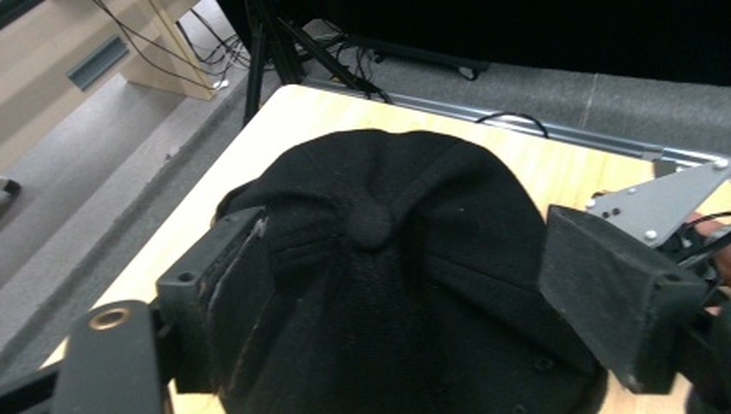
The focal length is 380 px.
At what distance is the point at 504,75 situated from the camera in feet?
4.645

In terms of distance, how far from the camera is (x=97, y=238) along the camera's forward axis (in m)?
1.303

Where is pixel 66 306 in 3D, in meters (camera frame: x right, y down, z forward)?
(-0.956, 0.316, 1.185)

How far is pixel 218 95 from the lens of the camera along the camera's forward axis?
1627 millimetres

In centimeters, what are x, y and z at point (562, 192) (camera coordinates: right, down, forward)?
(21.9, -1.7, 41.4)

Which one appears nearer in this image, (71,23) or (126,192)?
(71,23)

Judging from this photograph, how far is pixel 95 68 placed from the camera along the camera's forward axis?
120.5 centimetres

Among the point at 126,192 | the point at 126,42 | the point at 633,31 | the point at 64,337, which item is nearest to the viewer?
the point at 633,31

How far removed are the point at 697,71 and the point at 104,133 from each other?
2160mm

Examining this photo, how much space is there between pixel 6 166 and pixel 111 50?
47.2cm

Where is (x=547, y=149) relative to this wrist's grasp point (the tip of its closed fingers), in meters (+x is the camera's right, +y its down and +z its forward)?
(0.209, -0.077, 0.334)

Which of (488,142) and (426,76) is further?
(426,76)

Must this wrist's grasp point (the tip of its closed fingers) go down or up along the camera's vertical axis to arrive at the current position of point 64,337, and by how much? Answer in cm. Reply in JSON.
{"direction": "down", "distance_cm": 38.8}

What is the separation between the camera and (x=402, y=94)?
1.467m

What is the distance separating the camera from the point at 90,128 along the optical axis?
1.659m

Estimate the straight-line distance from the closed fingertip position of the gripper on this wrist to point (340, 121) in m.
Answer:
0.446

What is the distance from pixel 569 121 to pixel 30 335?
6.091 feet

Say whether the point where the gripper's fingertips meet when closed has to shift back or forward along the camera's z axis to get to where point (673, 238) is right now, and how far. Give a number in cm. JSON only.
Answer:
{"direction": "forward", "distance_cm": 13.0}

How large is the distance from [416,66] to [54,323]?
1.555 meters

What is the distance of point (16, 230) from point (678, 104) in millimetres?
2376

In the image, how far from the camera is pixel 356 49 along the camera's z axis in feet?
5.427

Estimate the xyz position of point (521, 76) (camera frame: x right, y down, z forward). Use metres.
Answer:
(0.582, -0.488, 1.393)

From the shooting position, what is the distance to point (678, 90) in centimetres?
123.1

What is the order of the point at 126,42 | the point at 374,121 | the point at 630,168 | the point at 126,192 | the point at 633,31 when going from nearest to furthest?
the point at 630,168 → the point at 374,121 → the point at 633,31 → the point at 126,42 → the point at 126,192

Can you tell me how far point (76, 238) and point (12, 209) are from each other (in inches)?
15.82

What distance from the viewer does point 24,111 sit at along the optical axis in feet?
3.583
